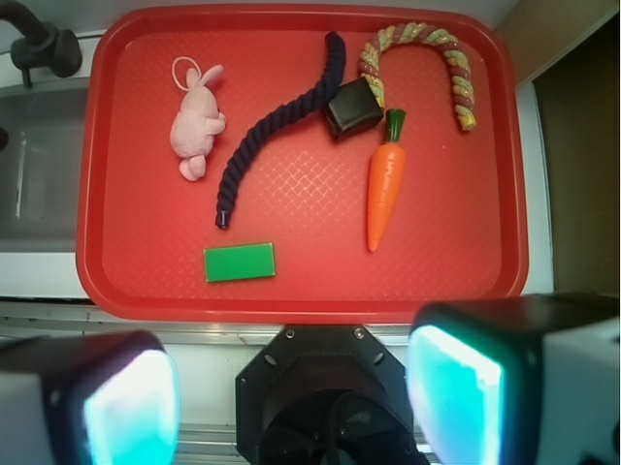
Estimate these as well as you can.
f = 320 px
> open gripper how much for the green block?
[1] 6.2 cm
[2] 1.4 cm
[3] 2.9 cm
[3]
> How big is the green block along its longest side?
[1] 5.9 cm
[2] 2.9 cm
[1]
